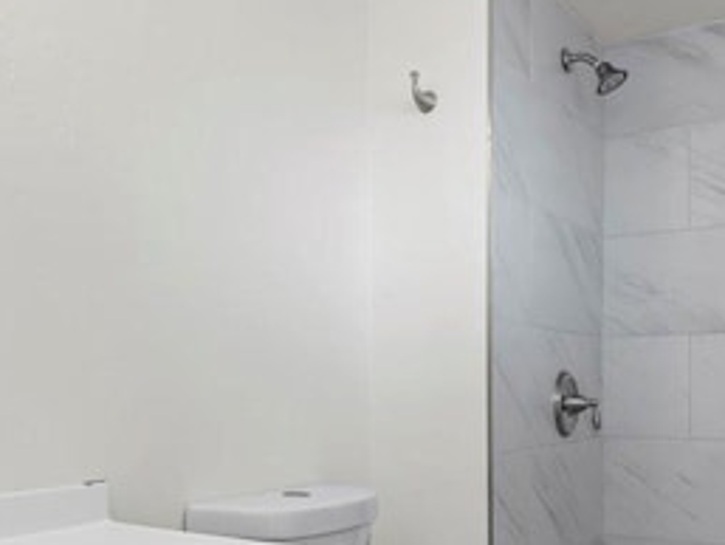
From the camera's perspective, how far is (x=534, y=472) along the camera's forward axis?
2.04 m

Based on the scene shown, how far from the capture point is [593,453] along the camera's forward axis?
2482mm

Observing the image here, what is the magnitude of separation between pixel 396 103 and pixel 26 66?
98 cm

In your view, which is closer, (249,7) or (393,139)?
(249,7)

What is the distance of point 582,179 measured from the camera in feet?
8.21

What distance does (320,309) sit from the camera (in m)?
1.82

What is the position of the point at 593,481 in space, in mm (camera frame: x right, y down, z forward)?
(666, 612, 2468)

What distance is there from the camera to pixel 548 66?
2290 millimetres

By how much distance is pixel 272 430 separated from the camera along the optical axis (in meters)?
1.63

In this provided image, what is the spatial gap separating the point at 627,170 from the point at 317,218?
1203mm

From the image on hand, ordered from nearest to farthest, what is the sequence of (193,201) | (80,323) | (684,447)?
(80,323) → (193,201) → (684,447)

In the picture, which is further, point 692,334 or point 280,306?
point 692,334

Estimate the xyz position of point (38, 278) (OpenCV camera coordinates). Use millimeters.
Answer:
(-472, 9, 1200)

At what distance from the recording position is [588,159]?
2.56m

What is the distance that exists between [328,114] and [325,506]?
89 centimetres

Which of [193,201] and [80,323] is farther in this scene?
[193,201]

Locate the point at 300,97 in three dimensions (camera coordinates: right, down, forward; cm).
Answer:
(-14, -36, 184)

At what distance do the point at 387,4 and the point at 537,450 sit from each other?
1110 millimetres

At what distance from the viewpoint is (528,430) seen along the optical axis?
2.02 metres

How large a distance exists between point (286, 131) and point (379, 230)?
14.3 inches

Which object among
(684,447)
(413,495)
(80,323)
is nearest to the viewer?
(80,323)

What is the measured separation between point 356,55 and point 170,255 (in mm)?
831

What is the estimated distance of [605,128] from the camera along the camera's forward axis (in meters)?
2.69
